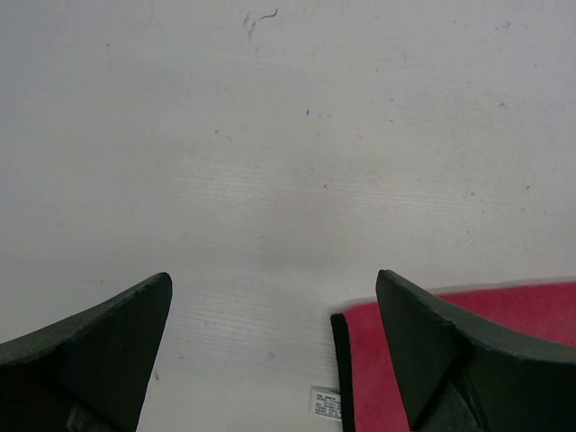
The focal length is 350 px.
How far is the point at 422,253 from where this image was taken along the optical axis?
282mm

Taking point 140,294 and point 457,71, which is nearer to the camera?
point 140,294

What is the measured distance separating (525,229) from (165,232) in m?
0.29

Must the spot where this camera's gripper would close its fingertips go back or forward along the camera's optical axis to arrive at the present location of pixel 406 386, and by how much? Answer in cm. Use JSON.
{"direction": "back", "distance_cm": 3.4}

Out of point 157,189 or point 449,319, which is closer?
point 449,319

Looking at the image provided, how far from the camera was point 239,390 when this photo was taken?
0.28 metres

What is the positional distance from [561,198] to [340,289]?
19.2 cm

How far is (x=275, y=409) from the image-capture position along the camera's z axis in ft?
0.92

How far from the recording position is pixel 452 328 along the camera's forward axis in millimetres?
85

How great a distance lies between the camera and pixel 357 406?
10.78 inches

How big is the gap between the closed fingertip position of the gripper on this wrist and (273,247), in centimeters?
13.9

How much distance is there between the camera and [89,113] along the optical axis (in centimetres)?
30.1

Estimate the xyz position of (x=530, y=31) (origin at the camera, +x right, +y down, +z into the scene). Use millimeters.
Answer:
(195, -155, 286)

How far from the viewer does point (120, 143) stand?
0.30 meters

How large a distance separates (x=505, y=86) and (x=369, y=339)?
0.23 meters

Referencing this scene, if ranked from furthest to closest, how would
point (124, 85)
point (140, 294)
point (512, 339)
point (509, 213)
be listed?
point (124, 85) > point (509, 213) > point (140, 294) > point (512, 339)

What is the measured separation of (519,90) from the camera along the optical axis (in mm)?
284

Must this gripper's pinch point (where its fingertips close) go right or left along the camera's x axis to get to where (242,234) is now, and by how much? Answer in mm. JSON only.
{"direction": "left", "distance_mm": 34}

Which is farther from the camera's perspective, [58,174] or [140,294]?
[58,174]

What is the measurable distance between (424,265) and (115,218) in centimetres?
25.9

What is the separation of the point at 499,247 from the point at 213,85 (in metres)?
0.27

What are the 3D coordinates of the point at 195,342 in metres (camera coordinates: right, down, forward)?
(-0.081, 0.101, 0.287)

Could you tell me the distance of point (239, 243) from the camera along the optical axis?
289 mm

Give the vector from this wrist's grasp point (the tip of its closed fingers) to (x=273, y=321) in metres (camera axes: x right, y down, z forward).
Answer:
(-0.009, 0.059, 0.136)

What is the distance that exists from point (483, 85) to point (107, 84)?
0.32 meters

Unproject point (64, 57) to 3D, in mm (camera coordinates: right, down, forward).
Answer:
(-202, -142, 305)

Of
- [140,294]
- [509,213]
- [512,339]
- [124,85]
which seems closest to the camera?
[512,339]
